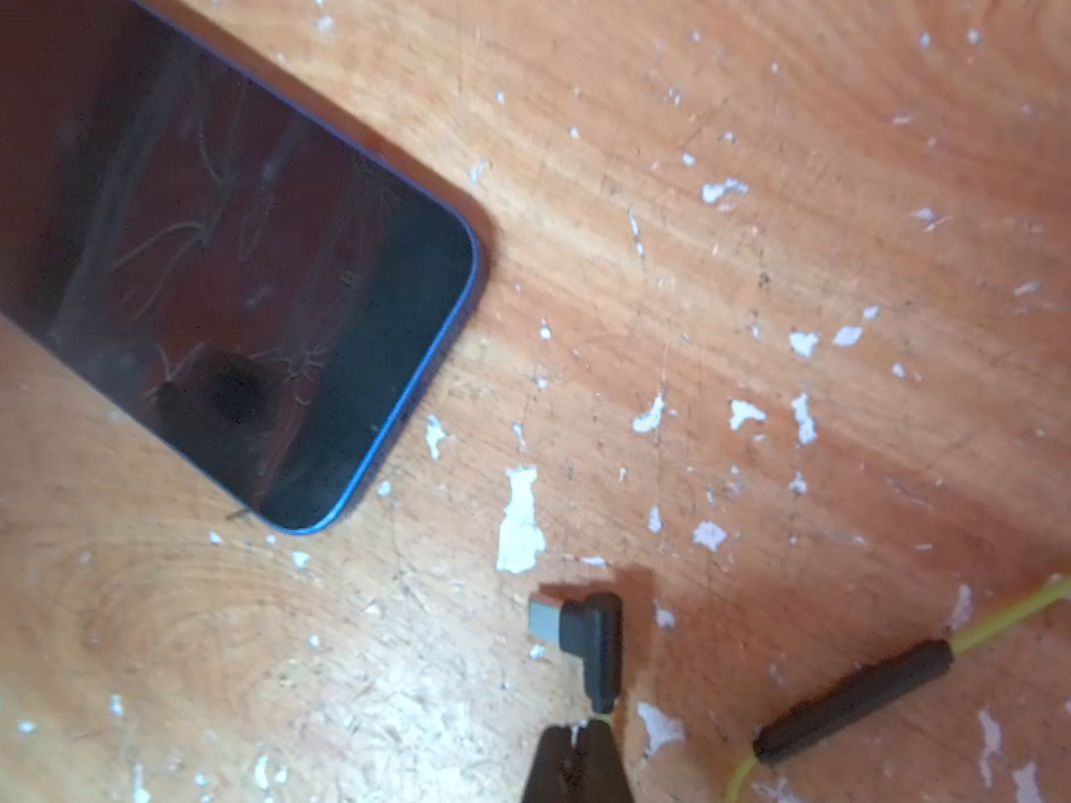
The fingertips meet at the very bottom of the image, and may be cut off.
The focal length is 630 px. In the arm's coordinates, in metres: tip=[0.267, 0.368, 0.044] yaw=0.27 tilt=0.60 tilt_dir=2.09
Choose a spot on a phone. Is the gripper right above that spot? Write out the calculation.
Phone: at (203, 247)
Spot straight below the gripper: (602, 709)
Gap right in the image ≈ -0.088 m
Gap up in the image ≈ 0.087 m
Image right, in the arm's axes = (cos(yaw), sin(yaw)) = (cos(0.27), sin(0.27)) = (0.964, 0.267)
Image up, in the arm's axes = (-sin(yaw), cos(yaw)) = (-0.267, 0.964)
Move = gap right · image right + gap up · image up = -0.088 · (0.964, 0.267) + 0.087 · (-0.267, 0.964) = (-0.108, 0.060) m
New position = tip + move = (0.267, 0.368) + (-0.108, 0.060) = (0.159, 0.428) m
Distance to move = √((-0.108)² + 0.060²) = 0.124 m
Lined up (within 0.02 m)? 0.124 ≥ 0.02, so no
